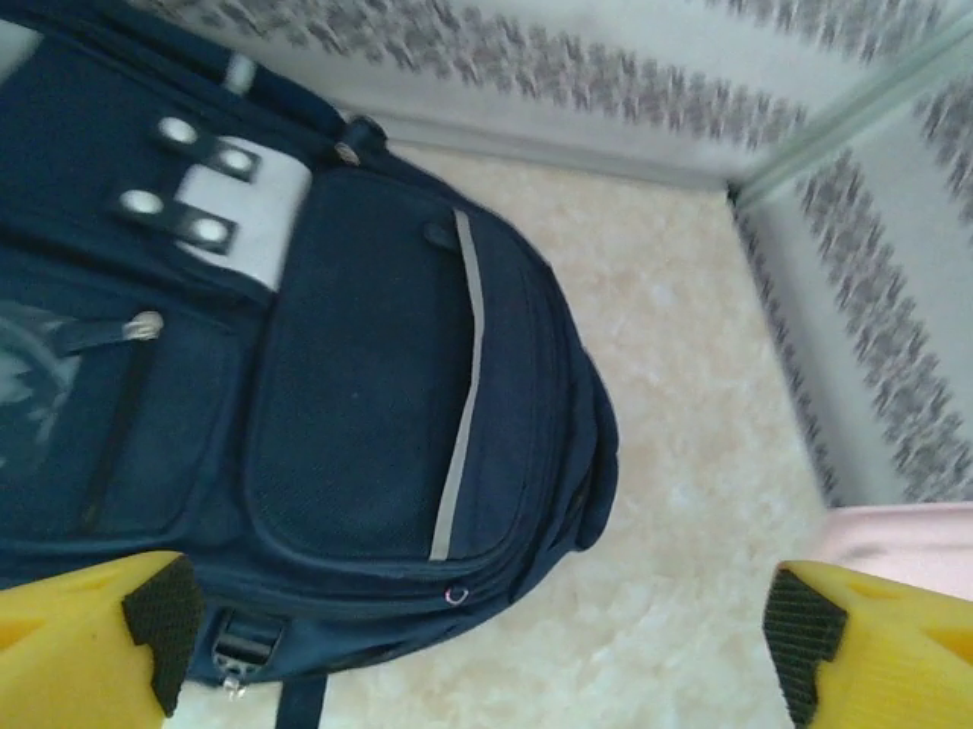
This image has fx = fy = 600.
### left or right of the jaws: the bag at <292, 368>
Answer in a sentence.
Measured against the claw, the bag lies left.

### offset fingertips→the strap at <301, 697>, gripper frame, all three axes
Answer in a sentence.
Relative to the jaws and in their own frame, the strap at <301, 697> is 10.2 centimeters left, 24.7 centimeters down and 15.3 centimeters forward.

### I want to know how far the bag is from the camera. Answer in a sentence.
The depth of the bag is 30.3 centimeters.

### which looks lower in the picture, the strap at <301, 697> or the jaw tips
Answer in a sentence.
In the picture, the strap at <301, 697> appears lower than the jaw tips.

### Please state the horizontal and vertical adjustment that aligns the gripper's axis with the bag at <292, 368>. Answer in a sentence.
To center the bag at <292, 368> on the tool axis, the gripper moves 9.5 centimeters left and 6.0 centimeters down.

